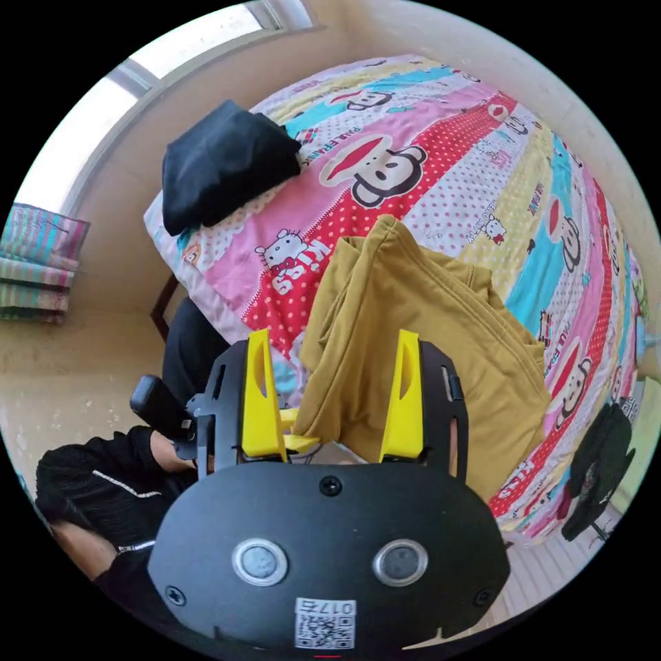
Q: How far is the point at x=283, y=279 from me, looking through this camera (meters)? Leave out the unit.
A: 0.276
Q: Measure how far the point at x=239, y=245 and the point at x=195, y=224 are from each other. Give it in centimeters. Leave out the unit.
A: 13.5
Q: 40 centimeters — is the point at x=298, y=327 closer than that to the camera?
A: yes
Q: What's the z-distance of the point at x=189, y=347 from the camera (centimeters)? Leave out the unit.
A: 30.7
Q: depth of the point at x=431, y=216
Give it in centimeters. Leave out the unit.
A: 25.1
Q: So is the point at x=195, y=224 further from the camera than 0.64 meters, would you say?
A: no
